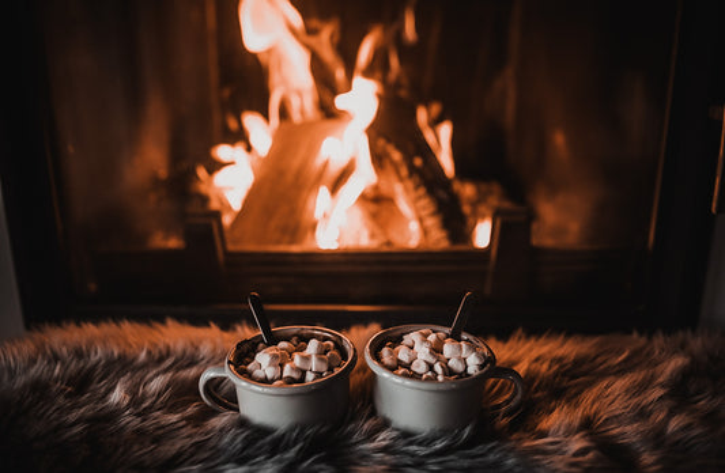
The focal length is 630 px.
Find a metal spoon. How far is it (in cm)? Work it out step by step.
Location: (260, 317)
Edges: (250, 292), (271, 344)
Apparent span = √((271 − 250)² + (344 − 292)²) = 56 px
Real span ≈ 4.6 cm
Depth = focal length × real span ÷ apparent span = 630 × 4.6 ÷ 56 = 51.8 cm
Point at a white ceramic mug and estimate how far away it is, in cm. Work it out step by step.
Location: (286, 396)
Edges: (201, 394), (348, 379)
Apparent span = √((348 − 201)² + (394 − 379)²) = 148 px
Real span ≈ 11.4 cm
Depth = focal length × real span ÷ apparent span = 630 × 11.4 ÷ 148 = 48.5 cm
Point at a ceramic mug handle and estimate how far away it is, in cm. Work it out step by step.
Location: (212, 393)
Edges: (206, 370), (225, 411)
Apparent span = √((225 − 206)² + (411 − 370)²) = 45 px
Real span ≈ 3.7 cm
Depth = focal length × real span ÷ apparent span = 630 × 3.7 ÷ 45 = 51.8 cm
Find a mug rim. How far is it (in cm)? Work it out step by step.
Location: (295, 386)
Edges: (227, 373), (357, 352)
Apparent span = √((357 − 227)² + (373 − 352)²) = 132 px
Real span ≈ 10.2 cm
Depth = focal length × real span ÷ apparent span = 630 × 10.2 ÷ 132 = 48.7 cm
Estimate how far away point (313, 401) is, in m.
0.486
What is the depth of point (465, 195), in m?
0.754
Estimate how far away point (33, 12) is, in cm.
63.3
